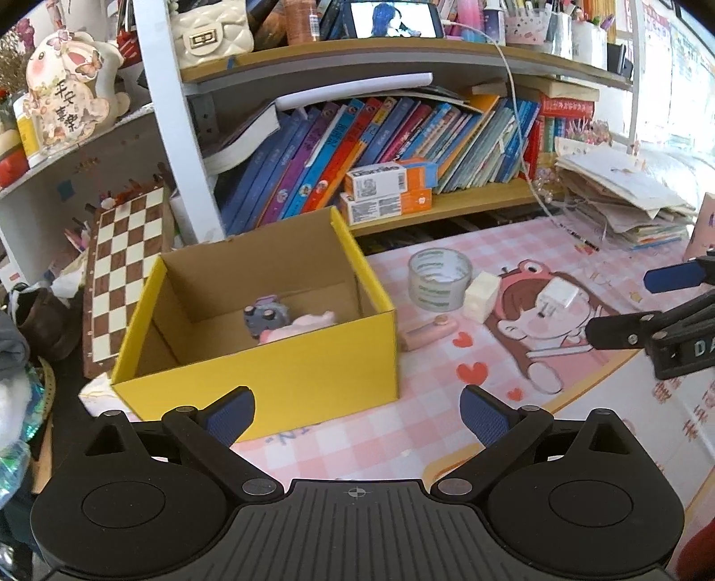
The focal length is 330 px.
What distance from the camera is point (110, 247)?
0.393 m

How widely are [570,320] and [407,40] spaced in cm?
44.2

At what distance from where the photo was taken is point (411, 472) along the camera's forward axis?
263 millimetres

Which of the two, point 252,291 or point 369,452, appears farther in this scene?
point 252,291

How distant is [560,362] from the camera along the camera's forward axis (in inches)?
12.88

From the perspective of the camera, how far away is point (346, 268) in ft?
1.482

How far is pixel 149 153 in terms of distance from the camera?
0.551m

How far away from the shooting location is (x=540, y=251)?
0.496 m

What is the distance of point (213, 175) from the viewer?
1.434 feet

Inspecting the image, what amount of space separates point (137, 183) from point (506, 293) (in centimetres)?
68.6

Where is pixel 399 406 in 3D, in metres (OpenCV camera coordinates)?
(0.040, 0.096, 0.317)

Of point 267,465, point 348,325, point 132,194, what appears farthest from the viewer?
point 132,194

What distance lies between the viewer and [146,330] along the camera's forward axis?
29.2 cm

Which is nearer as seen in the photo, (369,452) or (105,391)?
(369,452)

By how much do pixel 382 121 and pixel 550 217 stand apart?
379 mm

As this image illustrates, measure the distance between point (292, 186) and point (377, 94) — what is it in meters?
0.207

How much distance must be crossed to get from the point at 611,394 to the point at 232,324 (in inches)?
18.92

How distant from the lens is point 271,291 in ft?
1.475

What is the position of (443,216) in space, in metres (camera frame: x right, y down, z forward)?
(0.145, -0.159, 0.547)

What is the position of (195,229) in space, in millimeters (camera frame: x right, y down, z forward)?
(-225, -110, 415)

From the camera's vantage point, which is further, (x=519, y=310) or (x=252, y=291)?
(x=252, y=291)

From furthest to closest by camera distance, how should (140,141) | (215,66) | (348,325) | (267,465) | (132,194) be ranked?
1. (140,141)
2. (132,194)
3. (215,66)
4. (267,465)
5. (348,325)

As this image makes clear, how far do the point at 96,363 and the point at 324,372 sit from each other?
0.323 metres
